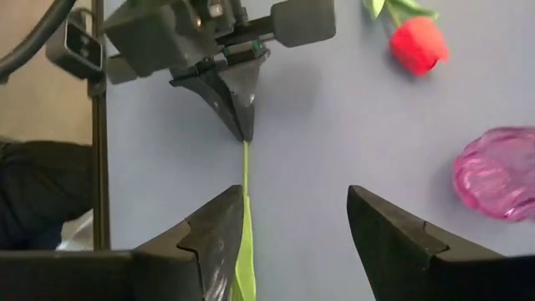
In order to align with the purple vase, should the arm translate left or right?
right
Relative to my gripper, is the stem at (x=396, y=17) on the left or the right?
right
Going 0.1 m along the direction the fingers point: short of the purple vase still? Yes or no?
no
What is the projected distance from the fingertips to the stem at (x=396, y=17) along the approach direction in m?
about 0.185 m
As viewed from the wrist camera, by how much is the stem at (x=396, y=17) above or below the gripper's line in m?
0.086 m up
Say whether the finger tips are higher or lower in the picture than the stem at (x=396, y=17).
lower
